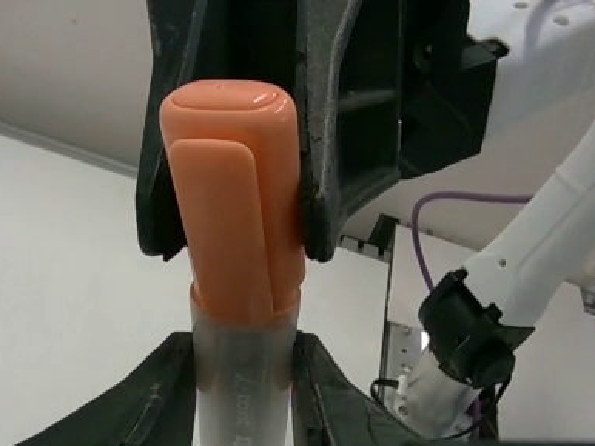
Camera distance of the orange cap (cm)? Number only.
9.6

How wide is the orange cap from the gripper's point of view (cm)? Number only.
2.1

